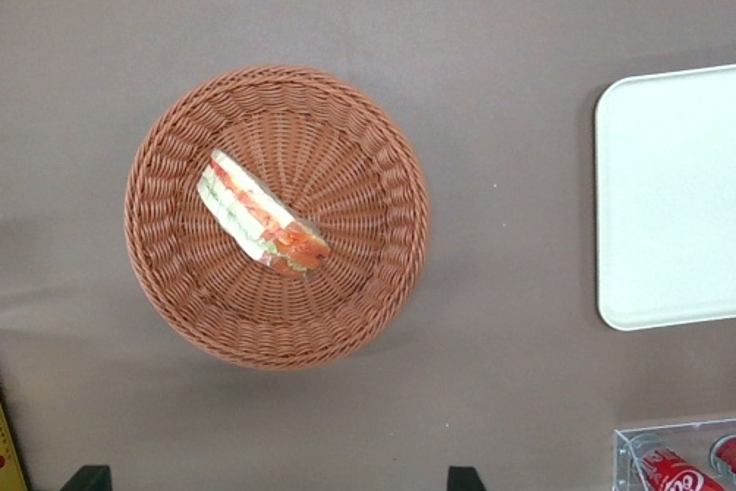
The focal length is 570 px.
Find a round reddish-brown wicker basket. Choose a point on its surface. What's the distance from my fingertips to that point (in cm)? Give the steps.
Where the fingertips would meet: pixel (284, 475), depth ≈ 16.3 cm
Round reddish-brown wicker basket: pixel (359, 271), depth ≈ 60.3 cm
Ahead = object depth - fingertip depth = 60.3 - 16.3 = 44.0 cm
Right of the fingertips ≈ 4.7 cm
Down from the fingertips ≈ -7.5 cm
Straight-line distance = √(ahead² + right² + down²) = √(44.0² + 4.7² + (-7.5)²) = 44.9 cm
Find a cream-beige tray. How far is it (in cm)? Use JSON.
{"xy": [698, 191], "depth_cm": 59.7}
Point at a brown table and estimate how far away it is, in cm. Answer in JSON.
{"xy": [30, 110], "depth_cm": 57.8}
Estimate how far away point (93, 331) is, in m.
0.63
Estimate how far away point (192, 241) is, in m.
0.60
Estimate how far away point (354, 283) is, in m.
0.61
